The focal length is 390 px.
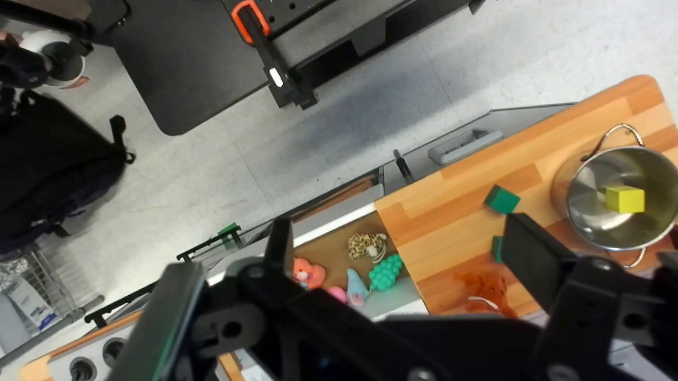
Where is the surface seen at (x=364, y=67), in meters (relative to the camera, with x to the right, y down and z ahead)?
(0.074, -0.344, 1.083)

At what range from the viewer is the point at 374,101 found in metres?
1.088

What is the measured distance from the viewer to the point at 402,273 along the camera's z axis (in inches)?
26.23

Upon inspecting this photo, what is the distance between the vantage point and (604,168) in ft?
1.632

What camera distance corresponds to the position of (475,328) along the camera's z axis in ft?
0.304

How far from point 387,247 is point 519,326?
1.867ft

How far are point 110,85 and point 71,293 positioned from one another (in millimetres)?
709

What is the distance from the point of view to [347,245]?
666 millimetres

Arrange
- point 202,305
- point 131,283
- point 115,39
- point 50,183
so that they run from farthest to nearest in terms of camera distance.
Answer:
point 131,283
point 50,183
point 115,39
point 202,305

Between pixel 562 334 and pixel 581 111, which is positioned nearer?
pixel 562 334

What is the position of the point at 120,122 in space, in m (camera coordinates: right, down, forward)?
(-0.655, -0.205, 1.171)

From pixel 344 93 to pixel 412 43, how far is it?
22.8 centimetres

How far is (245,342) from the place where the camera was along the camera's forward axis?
11.4cm

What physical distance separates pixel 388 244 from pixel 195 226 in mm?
767

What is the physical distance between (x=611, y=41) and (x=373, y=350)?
118.0cm

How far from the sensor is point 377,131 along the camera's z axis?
1095 mm

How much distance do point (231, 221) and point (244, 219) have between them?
43 mm

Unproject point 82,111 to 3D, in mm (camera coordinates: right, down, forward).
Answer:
(-780, -241, 1187)

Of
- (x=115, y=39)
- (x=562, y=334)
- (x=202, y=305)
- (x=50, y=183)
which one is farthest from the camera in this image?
(x=50, y=183)

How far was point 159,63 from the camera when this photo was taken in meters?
0.442

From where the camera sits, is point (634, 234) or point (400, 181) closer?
point (634, 234)

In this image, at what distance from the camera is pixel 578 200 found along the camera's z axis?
52.0cm

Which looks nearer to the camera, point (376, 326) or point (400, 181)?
point (376, 326)
